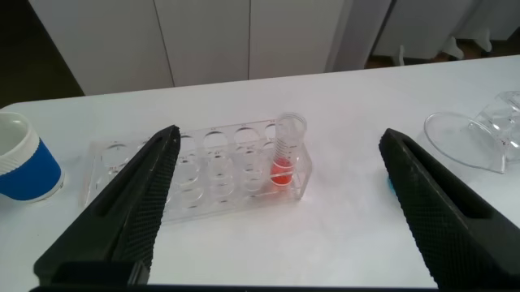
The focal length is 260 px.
- the emptied test tube aperture needed: 2.5 cm
